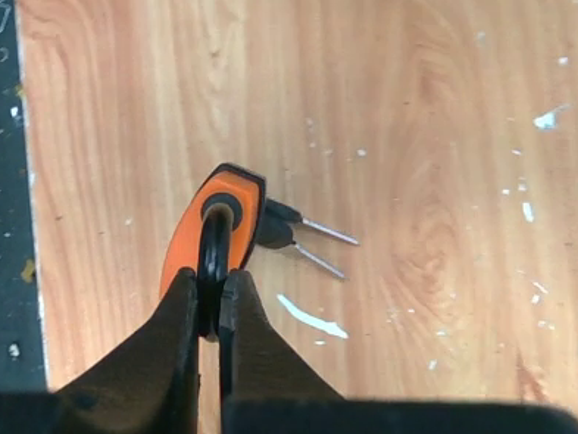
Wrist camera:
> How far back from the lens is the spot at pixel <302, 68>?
270 millimeters
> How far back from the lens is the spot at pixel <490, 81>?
284 millimeters
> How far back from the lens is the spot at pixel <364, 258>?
272 millimeters
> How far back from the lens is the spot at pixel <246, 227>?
165 millimeters
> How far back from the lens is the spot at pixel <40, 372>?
251 millimeters
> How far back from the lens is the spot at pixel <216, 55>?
264 millimeters
